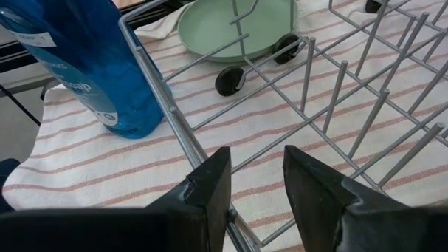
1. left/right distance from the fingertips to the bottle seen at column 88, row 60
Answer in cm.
15.2 to the left
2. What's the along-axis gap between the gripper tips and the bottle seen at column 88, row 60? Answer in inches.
5.3
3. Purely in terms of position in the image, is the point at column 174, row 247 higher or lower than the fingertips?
lower
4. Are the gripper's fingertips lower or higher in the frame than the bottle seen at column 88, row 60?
lower
